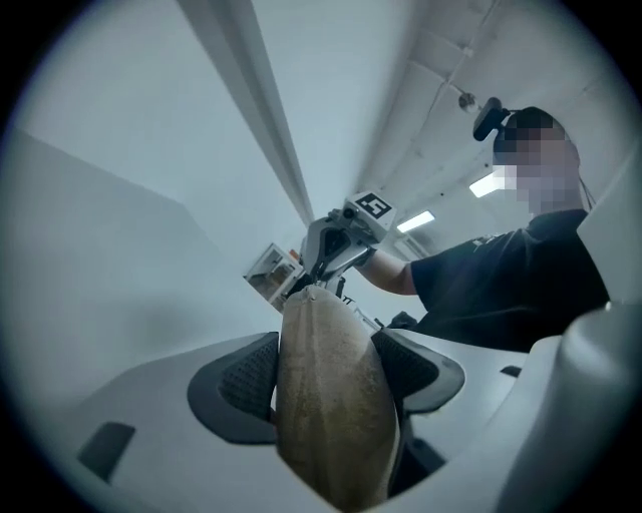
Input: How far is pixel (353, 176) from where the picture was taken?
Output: It's 244.2 cm away.
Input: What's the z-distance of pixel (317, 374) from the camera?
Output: The depth is 7.5 cm.
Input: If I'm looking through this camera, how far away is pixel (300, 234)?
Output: Roughly 307.6 cm.
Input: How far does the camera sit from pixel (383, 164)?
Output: Its depth is about 245.5 cm.
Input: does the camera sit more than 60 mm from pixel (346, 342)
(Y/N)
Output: Y
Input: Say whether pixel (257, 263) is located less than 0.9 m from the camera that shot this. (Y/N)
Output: N
